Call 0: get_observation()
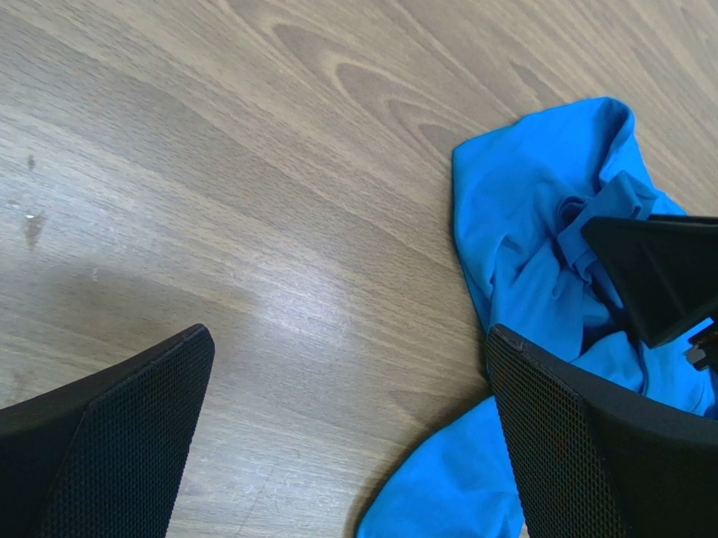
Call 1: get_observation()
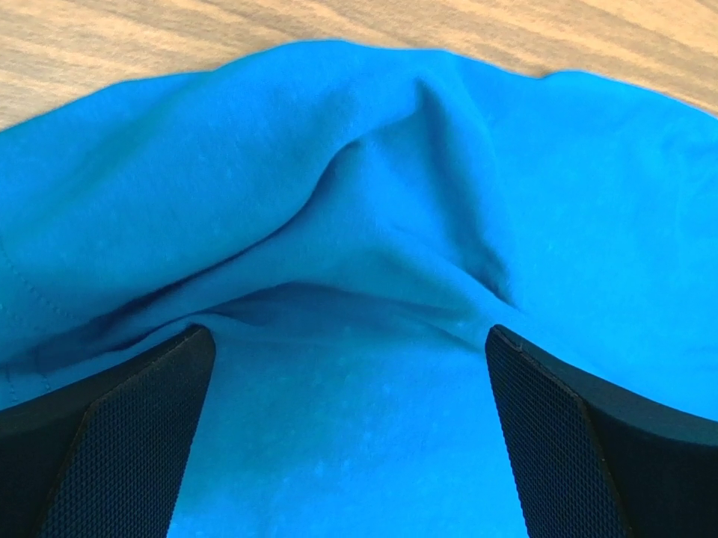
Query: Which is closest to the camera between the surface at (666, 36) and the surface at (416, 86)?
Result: The surface at (416, 86).
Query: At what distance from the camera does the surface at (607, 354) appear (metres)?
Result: 0.222 metres.
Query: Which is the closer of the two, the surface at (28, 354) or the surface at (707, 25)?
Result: The surface at (28, 354).
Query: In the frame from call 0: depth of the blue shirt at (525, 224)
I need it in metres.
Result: 0.293 metres.
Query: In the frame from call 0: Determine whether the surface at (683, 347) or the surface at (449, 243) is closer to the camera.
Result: The surface at (449, 243).
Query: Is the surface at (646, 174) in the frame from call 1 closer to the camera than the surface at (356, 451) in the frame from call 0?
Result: Yes.
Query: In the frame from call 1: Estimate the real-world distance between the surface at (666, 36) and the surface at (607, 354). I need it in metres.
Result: 0.143 metres.
